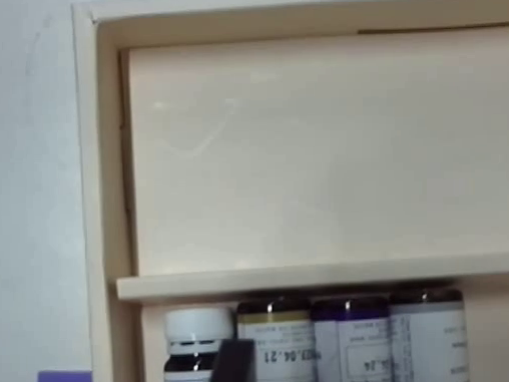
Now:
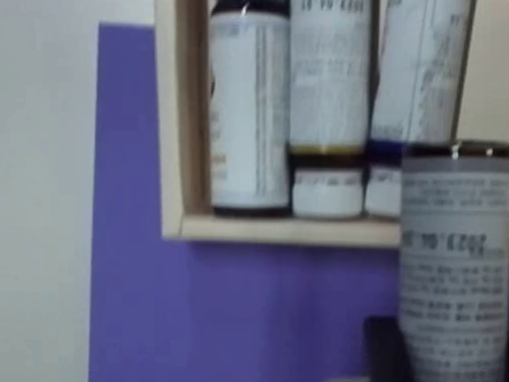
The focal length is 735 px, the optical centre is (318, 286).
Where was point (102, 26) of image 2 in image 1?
[42, 374]
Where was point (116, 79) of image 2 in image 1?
out of view
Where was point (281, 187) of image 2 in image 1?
out of view
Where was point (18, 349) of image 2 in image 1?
out of view
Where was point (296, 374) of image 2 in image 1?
out of view
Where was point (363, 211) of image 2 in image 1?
out of view
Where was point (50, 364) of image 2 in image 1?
out of view
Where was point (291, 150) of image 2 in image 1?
out of view
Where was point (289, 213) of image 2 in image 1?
out of view
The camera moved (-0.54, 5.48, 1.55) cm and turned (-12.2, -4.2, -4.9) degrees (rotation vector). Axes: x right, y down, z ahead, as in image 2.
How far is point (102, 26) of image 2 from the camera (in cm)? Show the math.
In image 1: (42, 374)
Lens distortion: small
Without the rotation = (42, 374) rotated by (12.2, 4.2, 4.9) degrees = (102, 196)
Shift in y = 196 − 26 = 170 px
Pixels from centre = 196 − 286 = -90 px
Depth = (focal length × move down − pixels from centre × move ahead) ÷ shift = (735 × 5.48 − (-90) × 1.55) ÷ 170 = (4027.8 − (-139.5)) ÷ 170 = 4167.3 ÷ 170 = 24.5 cm
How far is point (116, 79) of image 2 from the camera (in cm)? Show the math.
In image 1: out of view, so can't triangulate
Depth ≈ 23.8 cm
